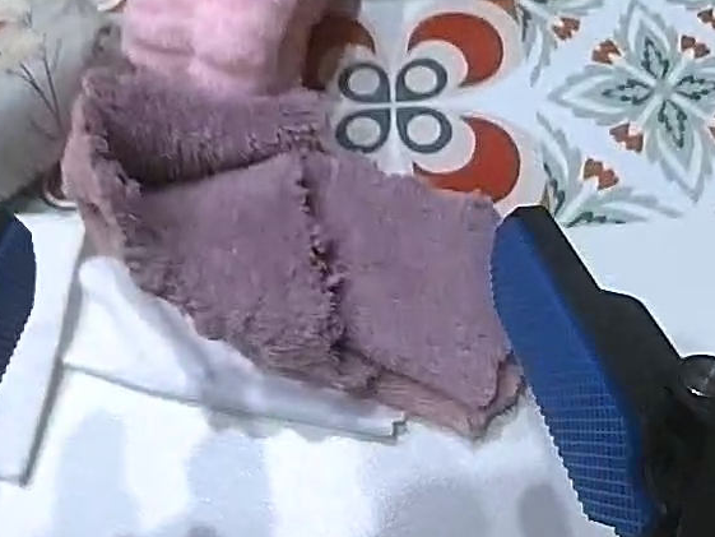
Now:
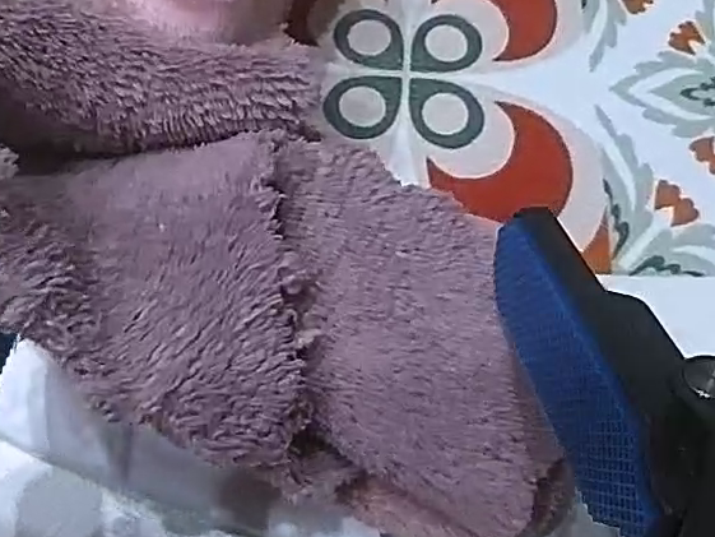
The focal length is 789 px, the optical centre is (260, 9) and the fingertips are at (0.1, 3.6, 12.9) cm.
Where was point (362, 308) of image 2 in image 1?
[369, 257]
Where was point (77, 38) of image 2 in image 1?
[162, 102]
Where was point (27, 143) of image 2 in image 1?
[141, 174]
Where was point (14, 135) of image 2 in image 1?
[133, 169]
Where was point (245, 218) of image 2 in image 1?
[287, 206]
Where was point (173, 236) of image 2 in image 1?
[242, 222]
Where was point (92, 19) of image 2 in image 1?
[169, 89]
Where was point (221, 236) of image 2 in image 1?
[272, 219]
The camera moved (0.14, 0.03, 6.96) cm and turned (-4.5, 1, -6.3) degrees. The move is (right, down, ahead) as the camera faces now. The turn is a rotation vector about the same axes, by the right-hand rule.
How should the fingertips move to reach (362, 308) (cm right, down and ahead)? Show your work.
Same point in image 1: (369, 257)
Lens distortion: large, but it mostly cancels out here
With the camera's turn undone = (369, 257) rotated by (4.5, -1, 6.3) degrees = (329, 199)
Disparity in y = 199 - 308 = -109 px
Pixels from centre = 199 - 9 = 190 px
Depth = (focal length * move down - pixels from centre * move ahead) / disparity = (789 * 0.03 - 190 * 6.96) / (-109) = (23.67 - 1322.4) / (-109) = -1298.73 / (-109) = 11.9 cm
Right of the camera ≈ 1.6 cm
Down from the camera ≈ 4.8 cm
Offset = (right, down, depth) - fingertips = (1.6, 4.8, 11.9) - (0.1, 3.6, 12.9) = (1.5, 1.2, -1.0) cm
Would the fingertips close on that exact spot? yes
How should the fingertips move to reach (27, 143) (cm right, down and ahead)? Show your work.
Same point in image 1: (141, 174)
Lens distortion: small
With the camera's turn undone = (141, 174) rotated by (4.5, -1, 6.3) degrees = (115, 96)
Disparity in x = 115 - 27 = 88 px
Pixels from centre = 115 - 260 = -145 px
Depth = (focal length * move right - pixels from centre * move ahead) / disparity = (789 * 0.14 - (-145) * 6.96) / 88 = (110.46 - (-1009.2)) / 88 = 1119.66 / 88 = 12.7 cm
Right of the camera ≈ -3.9 cm
Down from the camera ≈ 2.3 cm
Offset = (right, down, depth) - fingertips = (-3.9, 2.3, 12.7) - (0.1, 3.6, 12.9) = (-4.0, -1.3, -0.2) cm
Would the fingertips close on that exact spot? maybe
